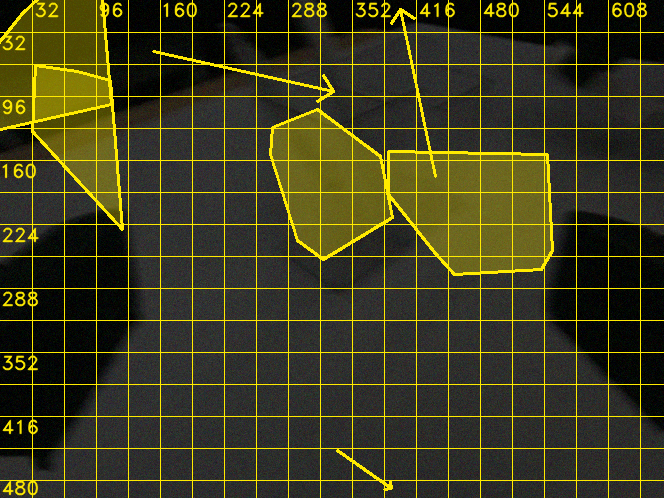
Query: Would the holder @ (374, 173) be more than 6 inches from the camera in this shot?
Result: yes
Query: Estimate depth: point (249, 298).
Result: 10.0 inches
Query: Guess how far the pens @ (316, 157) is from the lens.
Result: 8.2 inches
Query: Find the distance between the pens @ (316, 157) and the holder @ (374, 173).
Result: 1.2 inches
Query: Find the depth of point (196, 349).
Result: 8.9 inches
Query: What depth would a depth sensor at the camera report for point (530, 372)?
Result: 8.4 inches
